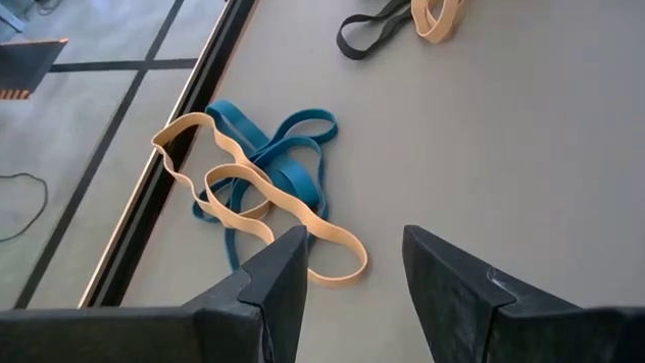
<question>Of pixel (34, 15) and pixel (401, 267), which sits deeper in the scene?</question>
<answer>pixel (34, 15)</answer>
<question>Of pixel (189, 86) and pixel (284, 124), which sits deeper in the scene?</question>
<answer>pixel (189, 86)</answer>
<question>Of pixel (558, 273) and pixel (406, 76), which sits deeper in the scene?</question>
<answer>pixel (406, 76)</answer>
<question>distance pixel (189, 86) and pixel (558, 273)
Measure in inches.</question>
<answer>15.1</answer>
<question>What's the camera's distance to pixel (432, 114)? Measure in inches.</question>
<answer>11.7</answer>
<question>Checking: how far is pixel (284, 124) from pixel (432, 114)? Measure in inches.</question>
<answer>5.4</answer>
